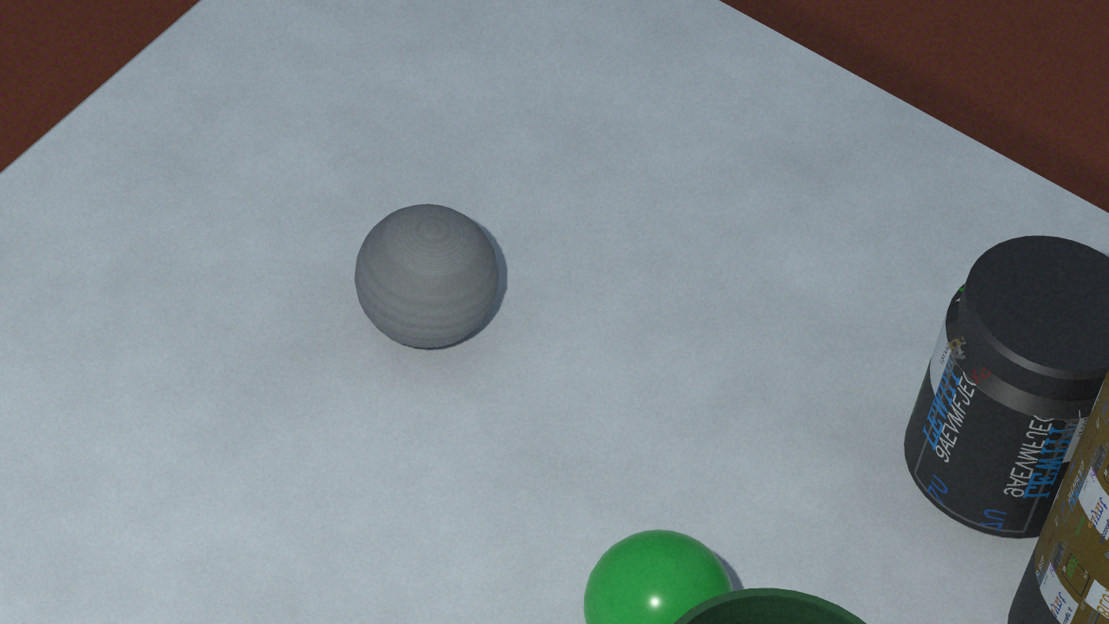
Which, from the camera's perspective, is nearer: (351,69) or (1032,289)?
(1032,289)

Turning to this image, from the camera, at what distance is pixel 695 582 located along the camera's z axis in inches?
40.31

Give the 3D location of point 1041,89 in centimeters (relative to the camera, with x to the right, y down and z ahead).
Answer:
(33.9, -15.5, 216.6)

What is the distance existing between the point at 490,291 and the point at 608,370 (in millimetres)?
58

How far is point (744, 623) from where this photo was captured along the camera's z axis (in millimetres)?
1001

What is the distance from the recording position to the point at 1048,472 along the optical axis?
1.079 m

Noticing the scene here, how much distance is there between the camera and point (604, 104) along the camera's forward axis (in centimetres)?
123.0

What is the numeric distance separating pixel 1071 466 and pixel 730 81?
283mm

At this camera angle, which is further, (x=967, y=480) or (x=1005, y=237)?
(x=1005, y=237)

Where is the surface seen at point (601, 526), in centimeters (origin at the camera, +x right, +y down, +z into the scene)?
(1.7, 7.5, 109.5)

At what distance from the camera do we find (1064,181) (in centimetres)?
211.1

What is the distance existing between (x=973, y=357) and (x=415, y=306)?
0.197 metres

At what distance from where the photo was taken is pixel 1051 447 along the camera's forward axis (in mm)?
1068

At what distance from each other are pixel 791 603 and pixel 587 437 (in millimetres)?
149

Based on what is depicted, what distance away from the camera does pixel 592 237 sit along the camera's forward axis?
118.3 cm

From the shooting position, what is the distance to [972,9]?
221.0 centimetres

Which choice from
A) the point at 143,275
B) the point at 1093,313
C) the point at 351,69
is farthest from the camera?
the point at 351,69
